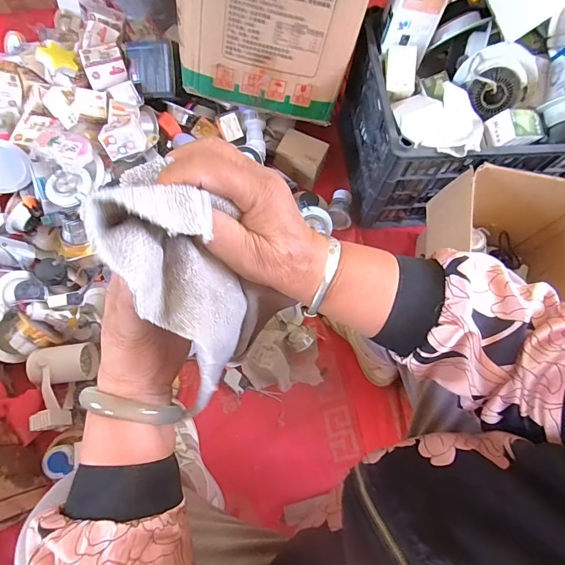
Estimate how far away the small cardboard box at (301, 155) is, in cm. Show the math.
Endpoints: (318, 139), (298, 186)
True size ~ 11.9 cm
Size in pixels = sqrt((318 - 298)**2 + (186 - 139)**2) = 51 px
Focal length ~ 380 px
Distance = focal length * true size / size in pixels = 380 * 11.9 / 51 = 88.7 cm
